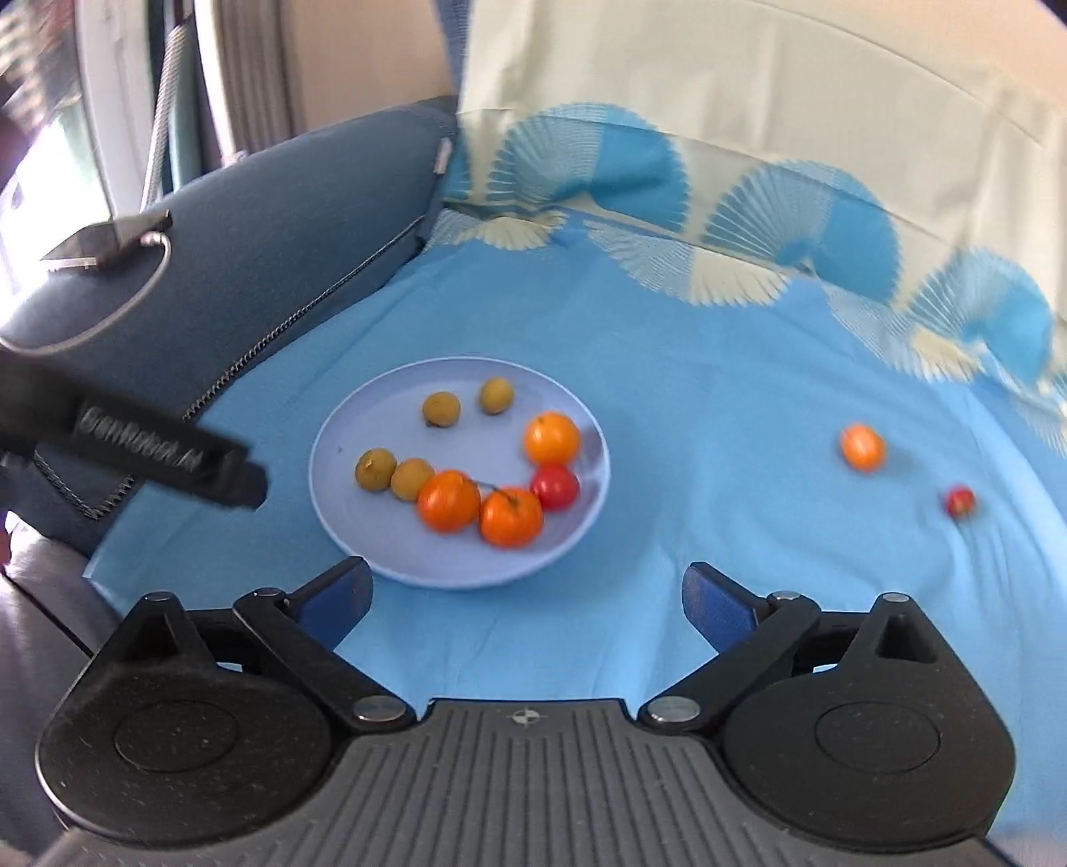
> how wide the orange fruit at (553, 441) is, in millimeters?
37 mm
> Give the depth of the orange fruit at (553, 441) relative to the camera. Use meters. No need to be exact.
0.32 m
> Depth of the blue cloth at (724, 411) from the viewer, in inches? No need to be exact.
15 in
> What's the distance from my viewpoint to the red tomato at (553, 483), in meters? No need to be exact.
0.30 m
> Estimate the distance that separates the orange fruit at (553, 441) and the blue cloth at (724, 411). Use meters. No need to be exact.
0.16 m
